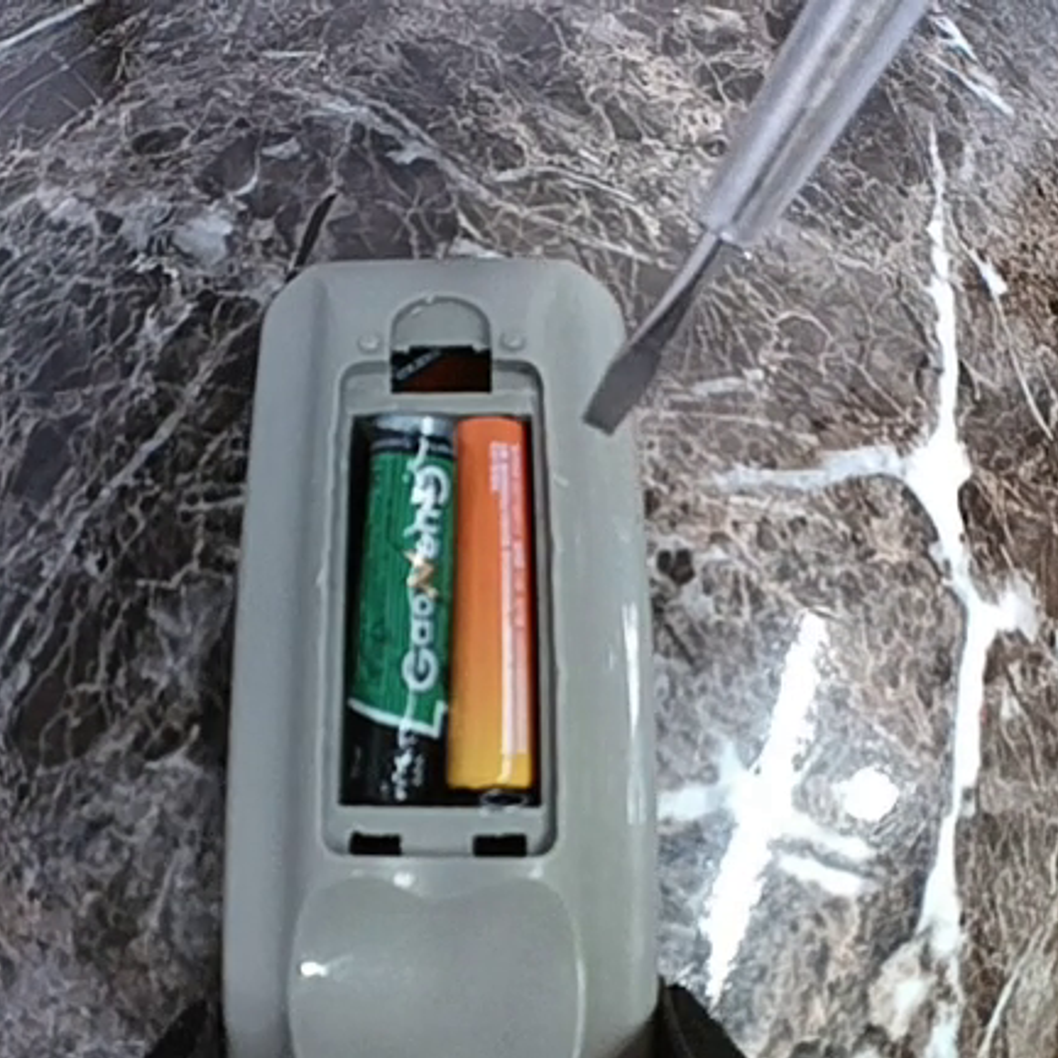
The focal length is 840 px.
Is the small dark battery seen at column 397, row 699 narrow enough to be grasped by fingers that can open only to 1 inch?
Yes
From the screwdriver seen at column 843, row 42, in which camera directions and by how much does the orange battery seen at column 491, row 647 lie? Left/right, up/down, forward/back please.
0.9 inches left, 1.8 inches down, 1.7 inches forward
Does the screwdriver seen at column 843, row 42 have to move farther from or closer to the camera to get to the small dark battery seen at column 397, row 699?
Farther
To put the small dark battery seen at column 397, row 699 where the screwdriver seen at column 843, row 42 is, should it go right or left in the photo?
Right
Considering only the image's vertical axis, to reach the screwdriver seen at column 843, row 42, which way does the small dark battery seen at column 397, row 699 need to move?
Up
